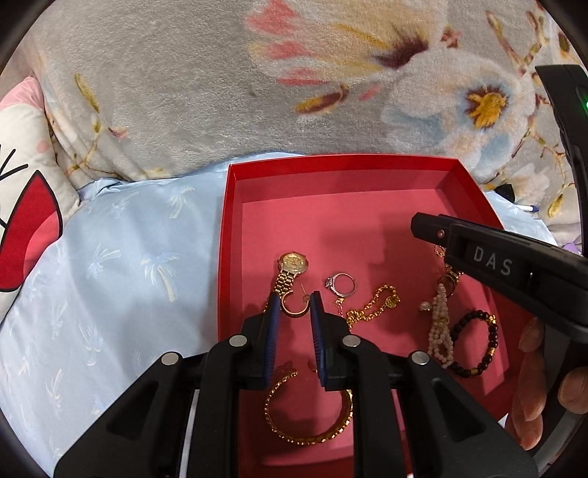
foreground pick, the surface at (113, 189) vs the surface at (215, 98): the surface at (215, 98)
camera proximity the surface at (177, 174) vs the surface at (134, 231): the surface at (134, 231)
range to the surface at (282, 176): 20 cm
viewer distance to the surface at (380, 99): 19 cm
